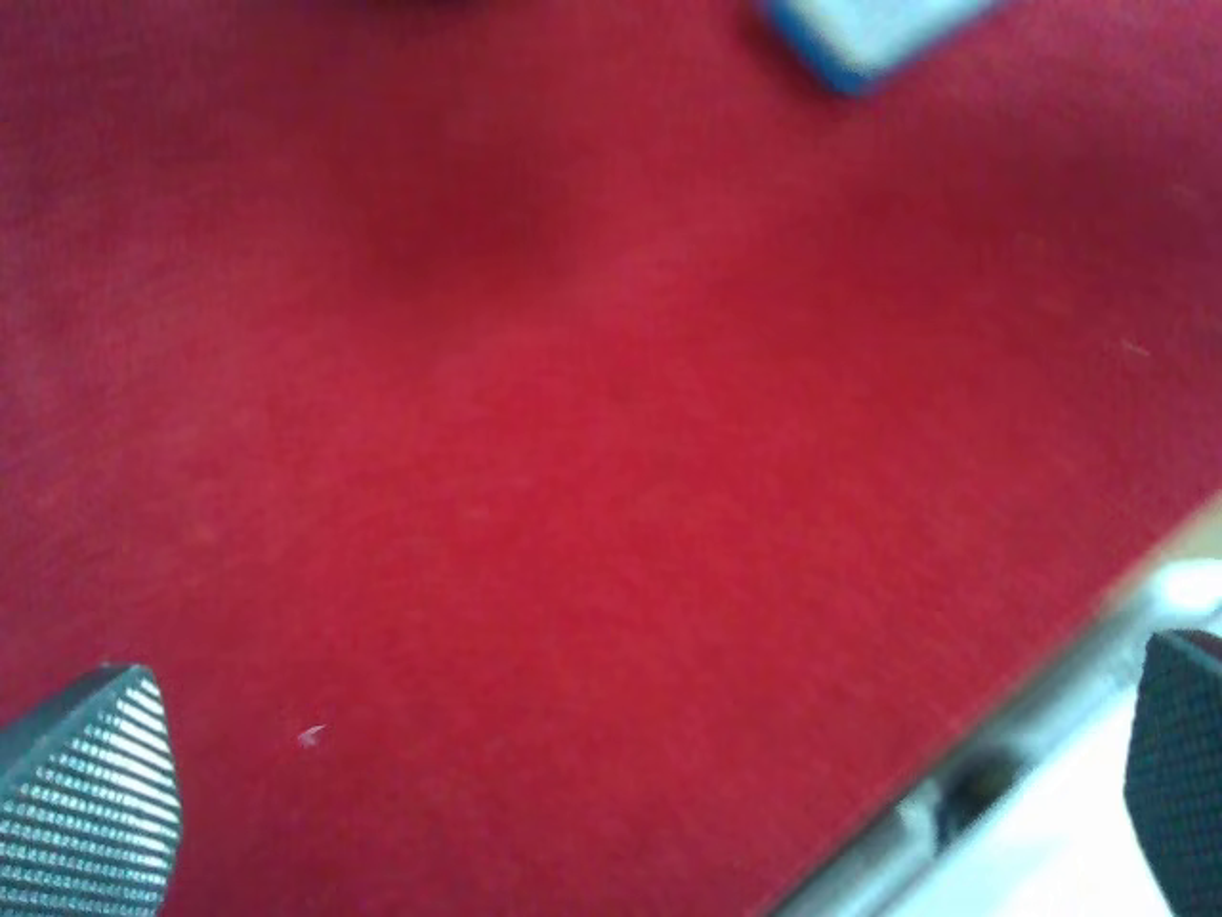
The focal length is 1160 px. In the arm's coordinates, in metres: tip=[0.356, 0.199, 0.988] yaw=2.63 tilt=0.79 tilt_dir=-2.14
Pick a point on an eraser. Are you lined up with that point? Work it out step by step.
Eraser: at (854, 42)
Going straight down, the gripper lands at: (594, 860)
Offset right in the picture ≈ 0.098 m
Offset up in the picture ≈ 0.272 m
Picture right, in the arm's axes = (cos(yaw), sin(yaw)) = (cos(2.63), sin(2.63)) = (-0.872, 0.490)
Picture up, in the arm's axes = (-sin(yaw), cos(yaw)) = (-0.490, -0.872)
Move = offset right * picture right + offset up * picture up = 0.098 * (-0.872, 0.490) + 0.272 * (-0.490, -0.872) = (-0.219, -0.189) m
Goal = tip + move = (0.356, 0.199) + (-0.219, -0.189) = (0.137, 0.010) m
Length of the move = sqrt((-0.219)^2 + (-0.189)^2) = 0.289 m
Lined up (within 0.02 m)? 0.289 >= 0.02, so no
